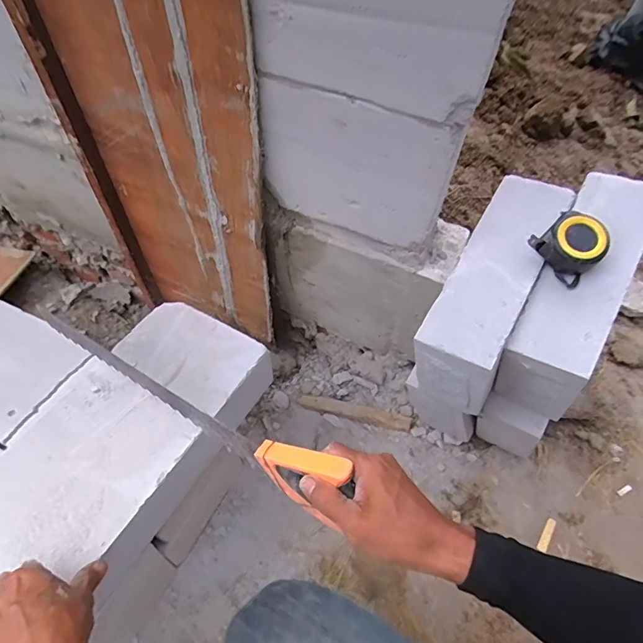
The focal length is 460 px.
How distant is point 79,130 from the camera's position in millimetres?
623

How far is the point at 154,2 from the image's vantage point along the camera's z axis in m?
0.462

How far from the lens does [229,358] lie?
2.144 ft

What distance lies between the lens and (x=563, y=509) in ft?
2.543

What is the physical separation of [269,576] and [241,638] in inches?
11.48

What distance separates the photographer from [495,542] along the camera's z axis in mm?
382

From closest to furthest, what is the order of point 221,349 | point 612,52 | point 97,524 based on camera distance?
point 97,524
point 221,349
point 612,52

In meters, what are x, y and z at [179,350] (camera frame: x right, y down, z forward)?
(-0.203, 0.042, 0.659)

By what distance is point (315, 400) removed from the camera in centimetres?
90.6

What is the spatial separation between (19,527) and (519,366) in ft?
2.005

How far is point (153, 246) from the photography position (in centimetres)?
81.6

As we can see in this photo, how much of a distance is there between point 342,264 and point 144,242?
377 mm

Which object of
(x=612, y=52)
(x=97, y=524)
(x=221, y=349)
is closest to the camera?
(x=97, y=524)

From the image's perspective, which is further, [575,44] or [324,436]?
[575,44]

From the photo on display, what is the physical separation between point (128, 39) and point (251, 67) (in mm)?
147

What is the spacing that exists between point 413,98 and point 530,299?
27.7 cm

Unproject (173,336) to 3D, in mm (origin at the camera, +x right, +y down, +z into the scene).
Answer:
(-216, 22, 673)

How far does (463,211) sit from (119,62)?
0.746m

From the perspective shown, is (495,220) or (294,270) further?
(294,270)

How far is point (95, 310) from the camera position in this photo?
102.2 cm

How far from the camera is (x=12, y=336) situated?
2.503 ft

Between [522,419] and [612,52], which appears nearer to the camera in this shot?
[522,419]

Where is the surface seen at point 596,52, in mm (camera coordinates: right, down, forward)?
(742, -727, 1244)
